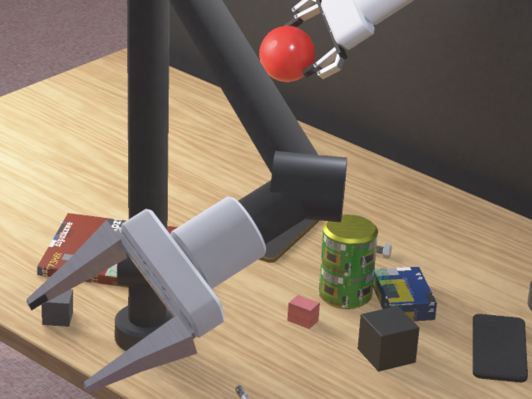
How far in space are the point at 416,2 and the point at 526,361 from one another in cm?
66.1

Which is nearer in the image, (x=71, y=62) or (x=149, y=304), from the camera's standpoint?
(x=149, y=304)

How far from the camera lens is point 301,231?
8.022 ft

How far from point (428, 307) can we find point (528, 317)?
14.3cm

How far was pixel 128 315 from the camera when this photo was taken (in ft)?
7.121

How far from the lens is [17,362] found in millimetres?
3380

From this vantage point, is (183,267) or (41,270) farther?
(41,270)

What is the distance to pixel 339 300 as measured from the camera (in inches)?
89.51

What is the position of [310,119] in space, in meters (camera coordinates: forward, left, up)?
(2.822, -0.075, 0.134)

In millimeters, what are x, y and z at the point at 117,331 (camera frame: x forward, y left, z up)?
(2164, 191, -169)

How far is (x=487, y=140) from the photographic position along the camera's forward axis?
2.585m

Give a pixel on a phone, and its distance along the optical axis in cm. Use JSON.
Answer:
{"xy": [499, 348], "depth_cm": 220.2}

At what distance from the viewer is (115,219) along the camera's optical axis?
2437 mm

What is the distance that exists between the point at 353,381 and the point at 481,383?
0.164m

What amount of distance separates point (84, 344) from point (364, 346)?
1.189ft

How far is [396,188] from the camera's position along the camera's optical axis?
2592mm

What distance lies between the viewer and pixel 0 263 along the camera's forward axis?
2.342 metres

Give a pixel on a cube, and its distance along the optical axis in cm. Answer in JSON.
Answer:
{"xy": [388, 338], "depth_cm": 213.6}
